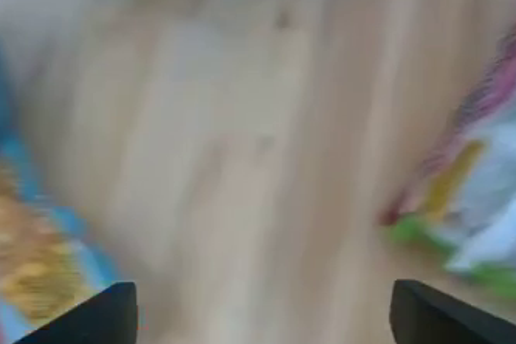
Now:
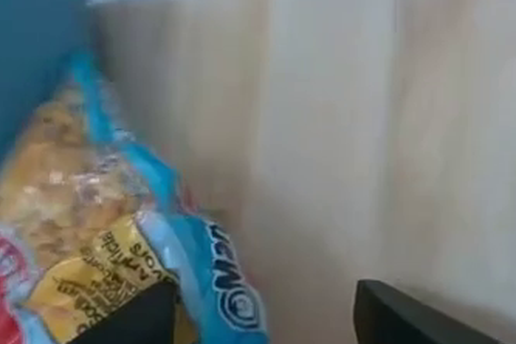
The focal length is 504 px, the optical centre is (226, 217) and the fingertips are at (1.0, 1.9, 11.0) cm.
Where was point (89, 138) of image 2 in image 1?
[23, 196]
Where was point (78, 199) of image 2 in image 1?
[22, 232]
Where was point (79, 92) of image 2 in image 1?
[12, 164]
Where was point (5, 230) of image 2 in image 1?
out of view
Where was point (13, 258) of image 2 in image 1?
out of view
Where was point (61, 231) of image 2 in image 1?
[10, 255]
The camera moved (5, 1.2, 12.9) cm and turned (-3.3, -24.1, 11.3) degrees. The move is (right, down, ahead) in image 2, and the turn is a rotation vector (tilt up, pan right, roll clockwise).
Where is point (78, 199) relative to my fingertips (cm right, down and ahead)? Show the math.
Match in image 1: (22, 232)
Lens distortion: small
Without the rotation = (22, 232) rotated by (3.3, 24.1, -11.3) degrees = (247, 219)
Shift in x = 247 - 78 = 169 px
Pixels from centre = 247 - 226 = 21 px
Depth = (focal length · move right - pixels from centre · move ahead) / shift = (504 · 5 - 21 · 12.9) / 169 = (2520 - 270.9) / 169 = 2249.1 / 169 = 13.3 cm
Right of the camera = (x - centre x) · depth / focal length = (78 - 226) · 13.3 / 504 = -3.9 cm
Down from the camera = (y - centre y) · depth / focal length = (199 - 217) · 13.3 / 504 = -0.5 cm
Offset = (right, down, depth) - fingertips = (-3.9, -0.5, 13.3) - (1.0, 1.9, 11.0) = (-4.9, -2.4, 2.3) cm
Would the fingertips close on that exact spot? no
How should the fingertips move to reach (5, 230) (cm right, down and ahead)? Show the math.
Match in image 1: out of view, so can't triangulate
Depth by eye ≈ 13.6 cm
Right of the camera = (x - centre x) · depth / focal length = (5 - 226) · 13.6 / 504 = -6.0 cm
Down from the camera = (y - centre y) · depth / focal length = (230 - 217) · 13.6 / 504 = 0.4 cm
Offset = (right, down, depth) - fingertips = (-6.0, 0.4, 13.6) - (1.0, 1.9, 11.0) = (-7.0, -1.5, 2.6) cm
Would the fingertips close on that exact spot? no
